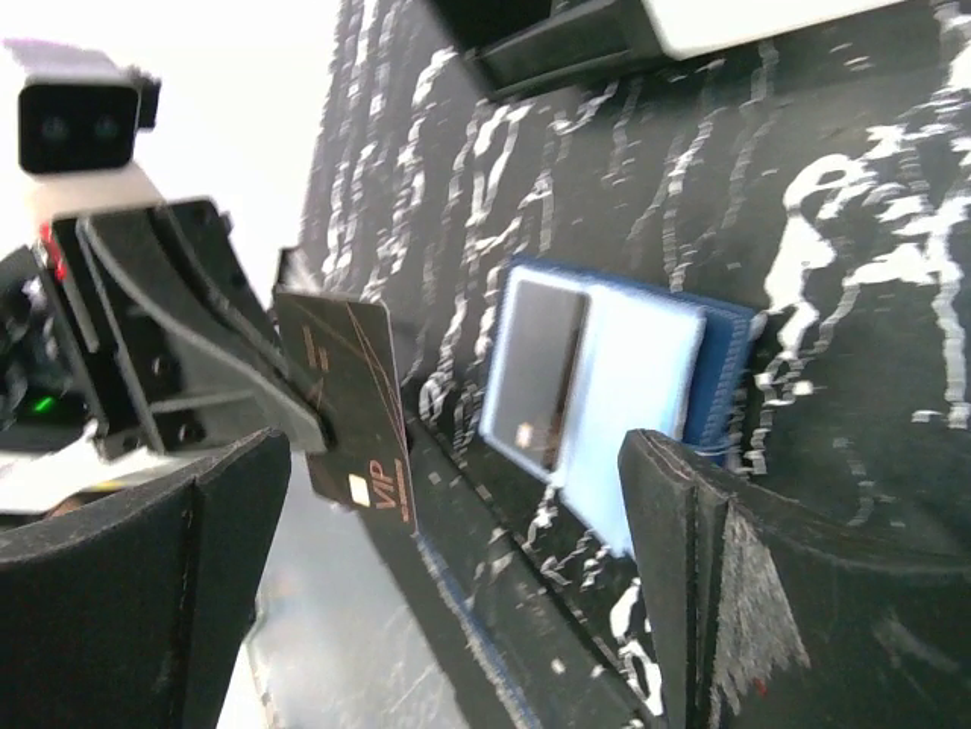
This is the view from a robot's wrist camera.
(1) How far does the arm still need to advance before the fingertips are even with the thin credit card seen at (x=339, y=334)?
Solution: Roughly 5.2 centimeters.
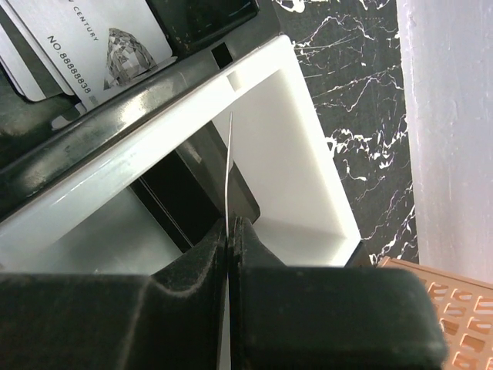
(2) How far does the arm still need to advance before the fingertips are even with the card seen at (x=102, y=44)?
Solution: Roughly 5.5 centimeters.
